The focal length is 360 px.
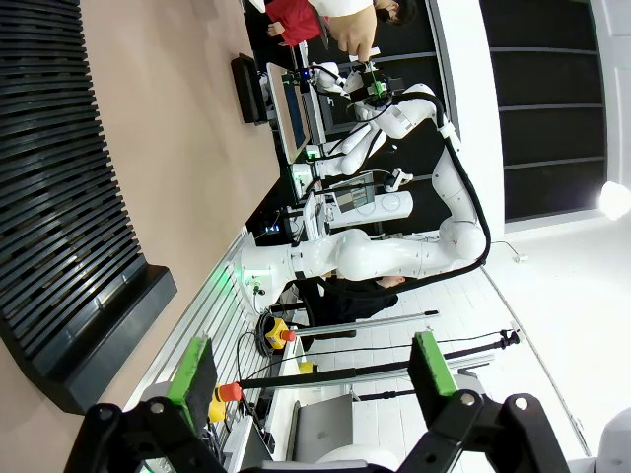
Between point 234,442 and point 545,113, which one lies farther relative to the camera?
point 545,113

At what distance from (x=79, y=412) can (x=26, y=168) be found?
0.18 m

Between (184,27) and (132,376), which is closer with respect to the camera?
(132,376)

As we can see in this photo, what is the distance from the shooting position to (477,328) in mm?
3402

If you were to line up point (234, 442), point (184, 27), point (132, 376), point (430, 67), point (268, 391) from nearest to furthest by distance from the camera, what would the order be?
1. point (132, 376)
2. point (184, 27)
3. point (234, 442)
4. point (268, 391)
5. point (430, 67)

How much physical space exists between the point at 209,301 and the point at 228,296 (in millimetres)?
102

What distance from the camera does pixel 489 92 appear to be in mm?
4010

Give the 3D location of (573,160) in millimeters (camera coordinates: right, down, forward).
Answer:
(4000, -1266, 4418)

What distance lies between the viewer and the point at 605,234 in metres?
4.17

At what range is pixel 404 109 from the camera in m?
0.93

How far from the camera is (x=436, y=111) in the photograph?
90.4 centimetres

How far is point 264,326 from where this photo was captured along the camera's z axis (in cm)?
113.4

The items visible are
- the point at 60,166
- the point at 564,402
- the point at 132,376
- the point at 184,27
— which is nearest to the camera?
the point at 60,166

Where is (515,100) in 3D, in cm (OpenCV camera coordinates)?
(278.5, -197.5, 416.3)

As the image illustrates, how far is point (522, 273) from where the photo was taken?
13.050 ft

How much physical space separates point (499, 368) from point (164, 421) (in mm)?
3388

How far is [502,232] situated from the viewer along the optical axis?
15.977 feet

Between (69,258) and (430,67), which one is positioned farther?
(430,67)

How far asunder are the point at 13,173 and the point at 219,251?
0.41m

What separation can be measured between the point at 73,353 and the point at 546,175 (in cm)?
586.3

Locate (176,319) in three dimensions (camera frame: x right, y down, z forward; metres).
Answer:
(-0.170, 0.096, 0.412)

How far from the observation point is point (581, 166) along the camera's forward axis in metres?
4.44

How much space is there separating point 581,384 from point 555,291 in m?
1.48
